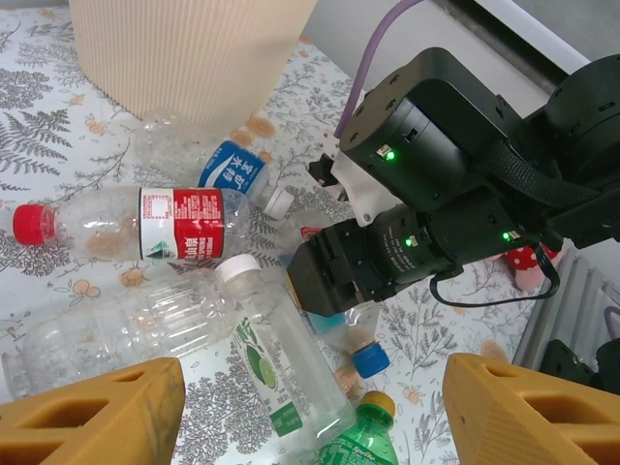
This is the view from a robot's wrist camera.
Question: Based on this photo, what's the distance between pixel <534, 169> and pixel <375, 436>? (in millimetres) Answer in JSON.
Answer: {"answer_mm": 222}

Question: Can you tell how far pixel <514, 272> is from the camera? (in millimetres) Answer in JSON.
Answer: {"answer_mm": 549}

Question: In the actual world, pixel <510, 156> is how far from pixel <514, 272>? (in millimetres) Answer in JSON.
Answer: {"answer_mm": 431}

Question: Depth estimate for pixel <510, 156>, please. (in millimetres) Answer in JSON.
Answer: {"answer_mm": 182}

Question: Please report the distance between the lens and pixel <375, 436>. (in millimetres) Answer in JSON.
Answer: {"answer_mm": 288}

